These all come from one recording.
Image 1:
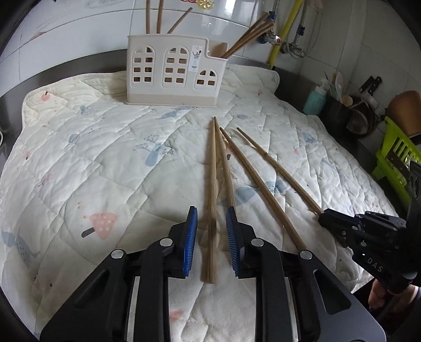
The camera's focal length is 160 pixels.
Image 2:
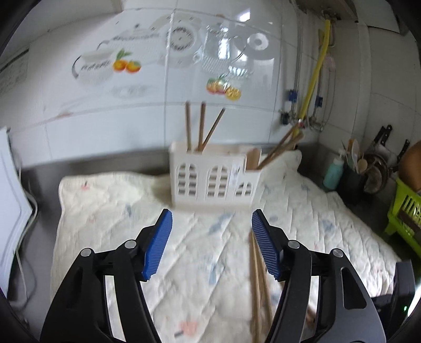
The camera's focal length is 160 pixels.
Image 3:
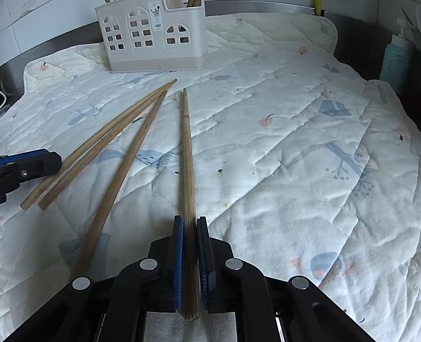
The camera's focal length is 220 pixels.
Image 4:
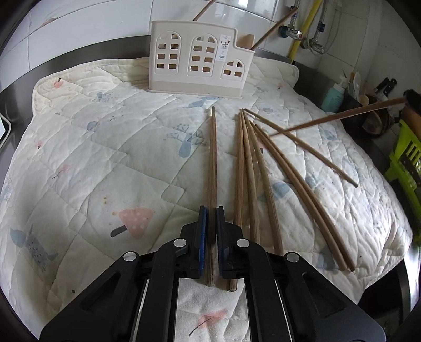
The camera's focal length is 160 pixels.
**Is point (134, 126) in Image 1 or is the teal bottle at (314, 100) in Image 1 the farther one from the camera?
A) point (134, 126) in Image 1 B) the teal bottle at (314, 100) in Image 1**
B

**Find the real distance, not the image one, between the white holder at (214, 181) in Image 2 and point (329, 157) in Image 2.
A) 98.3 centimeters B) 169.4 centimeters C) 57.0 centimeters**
C

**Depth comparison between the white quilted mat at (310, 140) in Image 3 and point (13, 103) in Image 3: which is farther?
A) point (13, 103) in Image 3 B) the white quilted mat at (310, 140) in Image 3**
A

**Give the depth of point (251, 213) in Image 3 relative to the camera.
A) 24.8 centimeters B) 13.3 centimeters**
B

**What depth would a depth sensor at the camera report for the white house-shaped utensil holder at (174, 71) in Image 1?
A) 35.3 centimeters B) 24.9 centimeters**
B

